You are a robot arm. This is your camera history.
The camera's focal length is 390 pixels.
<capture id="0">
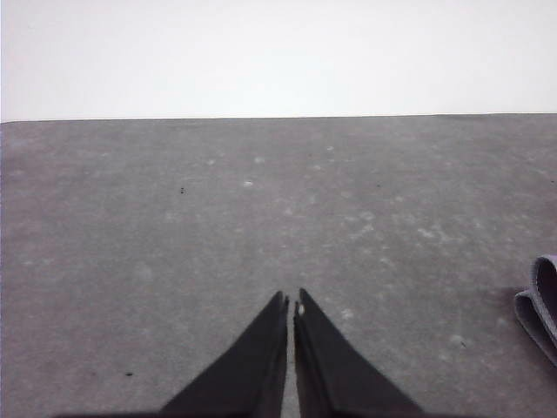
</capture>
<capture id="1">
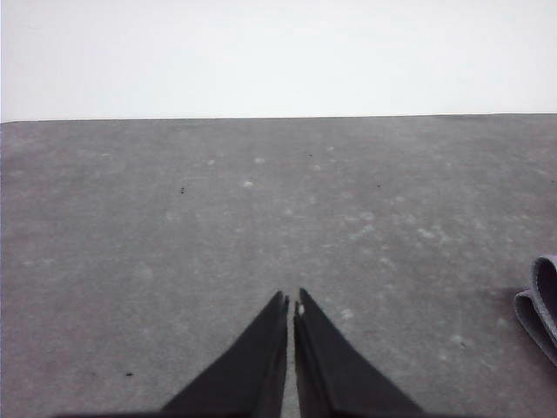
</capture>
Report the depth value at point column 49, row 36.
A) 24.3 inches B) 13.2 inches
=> A
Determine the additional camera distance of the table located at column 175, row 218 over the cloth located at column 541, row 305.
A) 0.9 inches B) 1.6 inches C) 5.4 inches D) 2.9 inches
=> C
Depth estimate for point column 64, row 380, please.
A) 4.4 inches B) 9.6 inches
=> B
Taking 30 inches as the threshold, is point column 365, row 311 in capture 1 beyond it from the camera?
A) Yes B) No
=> B
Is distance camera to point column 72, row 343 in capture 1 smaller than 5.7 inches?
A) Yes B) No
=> B
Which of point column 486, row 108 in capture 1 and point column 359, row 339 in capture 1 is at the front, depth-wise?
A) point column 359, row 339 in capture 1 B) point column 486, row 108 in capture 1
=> A
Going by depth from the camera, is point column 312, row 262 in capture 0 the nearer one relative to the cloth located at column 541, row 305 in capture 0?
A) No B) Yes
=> A
